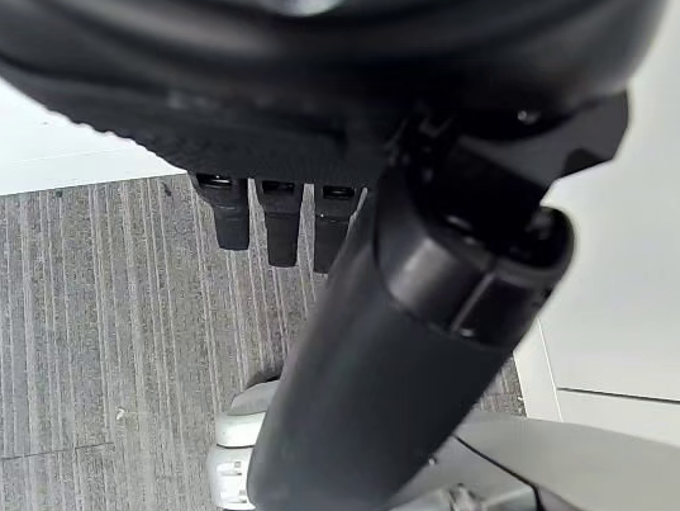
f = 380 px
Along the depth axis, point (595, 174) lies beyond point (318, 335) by 33.4 cm.
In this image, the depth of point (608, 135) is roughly 5.9 cm.
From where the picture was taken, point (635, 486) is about 6.1 cm away.
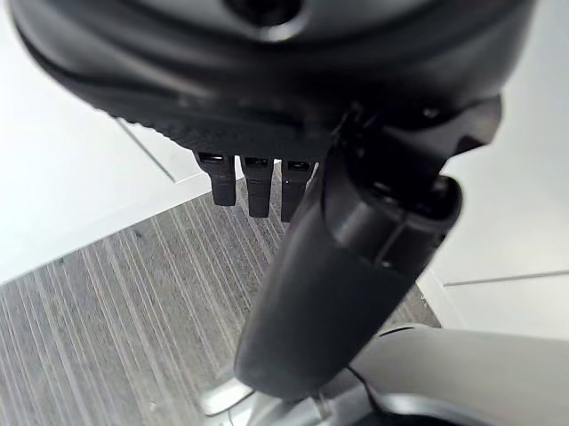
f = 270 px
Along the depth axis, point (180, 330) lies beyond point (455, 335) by 49.9 cm.
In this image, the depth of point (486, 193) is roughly 32.0 cm.
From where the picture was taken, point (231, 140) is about 6.9 cm away.
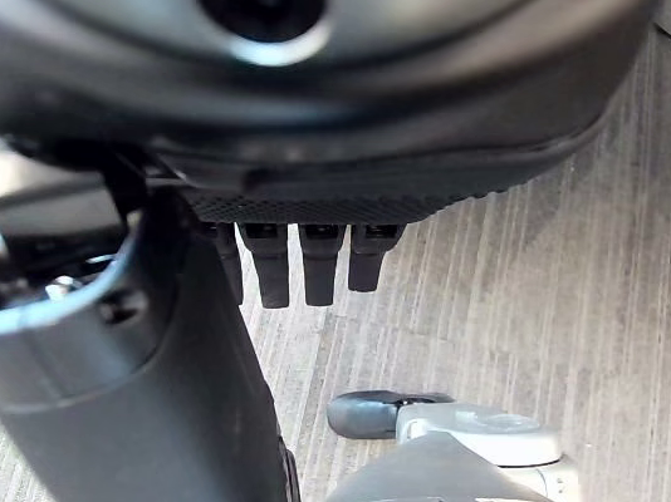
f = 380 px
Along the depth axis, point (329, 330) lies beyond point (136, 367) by 52.9 cm.
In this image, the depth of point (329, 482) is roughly 53.2 cm.
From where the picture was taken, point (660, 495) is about 52.5 cm away.
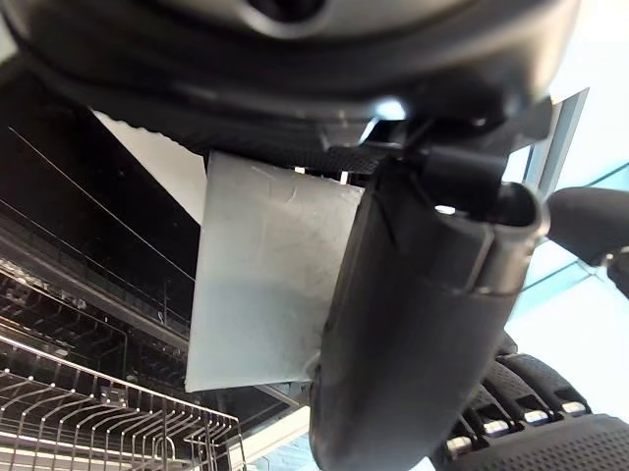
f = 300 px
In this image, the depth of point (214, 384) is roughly 9.4 cm.
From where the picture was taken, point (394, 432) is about 7.0 cm away.
